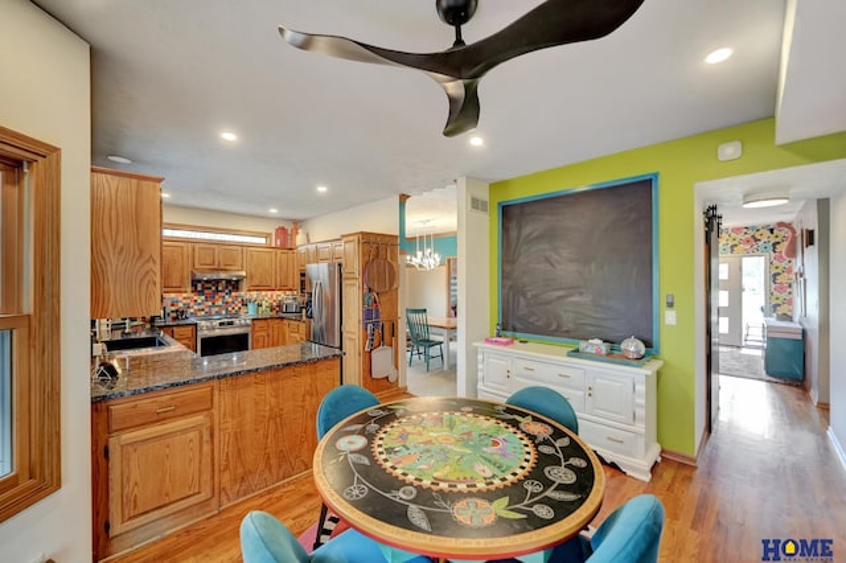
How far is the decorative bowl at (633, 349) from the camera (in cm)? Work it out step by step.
Endpoints: (620, 347), (645, 347)
Physical size ≈ 20.5 cm
Size in pixels = 645 − 620 = 25 px
Focal length ≈ 340 px
Distance from the camera = focal length × physical size / size in pixels = 340 × 20.5 / 25 = 278.8 cm
